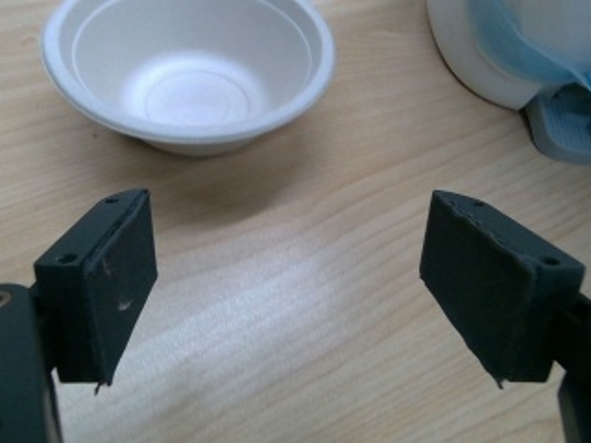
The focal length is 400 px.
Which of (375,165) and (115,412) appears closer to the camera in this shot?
(115,412)

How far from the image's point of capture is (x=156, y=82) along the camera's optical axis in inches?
8.78

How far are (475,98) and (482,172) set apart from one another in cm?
6.3

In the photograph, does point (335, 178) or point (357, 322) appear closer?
point (357, 322)

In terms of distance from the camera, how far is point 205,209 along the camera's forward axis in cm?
18.6

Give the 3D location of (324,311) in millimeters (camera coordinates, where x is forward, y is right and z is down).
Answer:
(171, 12, 38)

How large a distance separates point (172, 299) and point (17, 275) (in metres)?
0.064

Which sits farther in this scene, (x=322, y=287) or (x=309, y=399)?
(x=322, y=287)

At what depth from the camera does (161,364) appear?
0.485ft

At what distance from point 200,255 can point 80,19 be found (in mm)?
129

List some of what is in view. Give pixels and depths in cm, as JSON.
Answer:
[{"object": "bowl", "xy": [189, 76], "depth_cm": 23.0}]

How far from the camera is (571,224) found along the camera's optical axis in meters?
0.221

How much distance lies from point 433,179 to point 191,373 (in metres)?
0.156

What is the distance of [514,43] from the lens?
224mm

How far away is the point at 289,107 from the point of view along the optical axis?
166 mm

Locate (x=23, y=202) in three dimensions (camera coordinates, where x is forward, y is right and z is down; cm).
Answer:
(17.2, -12.4, -0.9)

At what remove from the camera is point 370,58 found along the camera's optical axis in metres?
0.270

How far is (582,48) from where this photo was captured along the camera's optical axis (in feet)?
0.693
